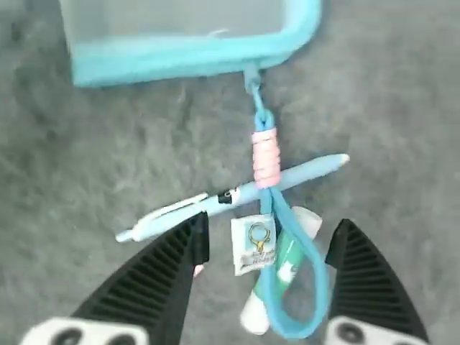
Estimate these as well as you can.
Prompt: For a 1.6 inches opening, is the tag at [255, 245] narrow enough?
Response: yes

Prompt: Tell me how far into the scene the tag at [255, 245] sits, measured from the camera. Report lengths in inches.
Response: 7.3 inches

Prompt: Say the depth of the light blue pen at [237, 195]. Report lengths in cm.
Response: 19.5 centimeters

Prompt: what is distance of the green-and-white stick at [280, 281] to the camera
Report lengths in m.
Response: 0.197 meters

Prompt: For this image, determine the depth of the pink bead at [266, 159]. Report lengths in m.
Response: 0.178 meters

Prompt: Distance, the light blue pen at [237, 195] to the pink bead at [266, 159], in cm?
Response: 3.1 centimeters

